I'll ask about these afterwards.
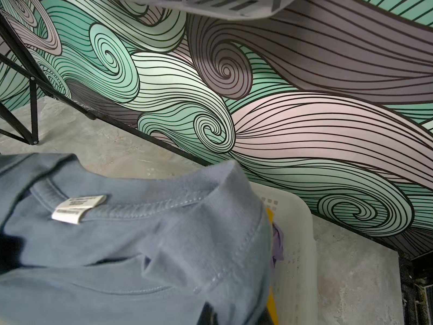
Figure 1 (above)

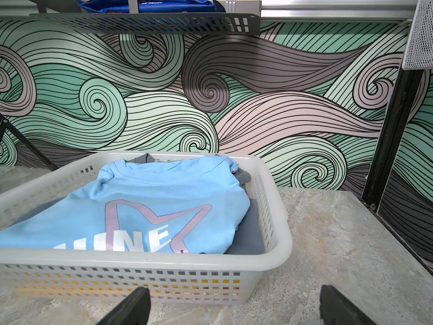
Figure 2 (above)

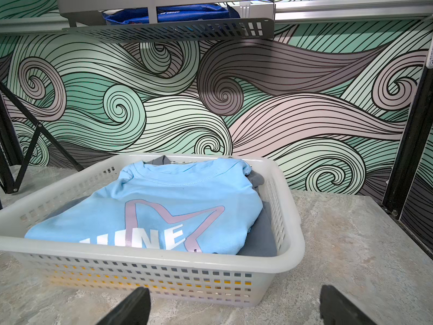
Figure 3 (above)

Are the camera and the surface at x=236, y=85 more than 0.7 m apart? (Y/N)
N.

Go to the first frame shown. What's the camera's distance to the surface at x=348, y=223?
0.388 m.

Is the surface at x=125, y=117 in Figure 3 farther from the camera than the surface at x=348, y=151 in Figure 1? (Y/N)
Y.

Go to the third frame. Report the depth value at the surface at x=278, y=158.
0.493 m.

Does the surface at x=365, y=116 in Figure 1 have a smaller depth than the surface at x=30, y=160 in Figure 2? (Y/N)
Y.

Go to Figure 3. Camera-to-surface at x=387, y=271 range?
0.243 m.

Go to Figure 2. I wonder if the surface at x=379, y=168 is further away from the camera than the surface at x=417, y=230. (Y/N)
Y.

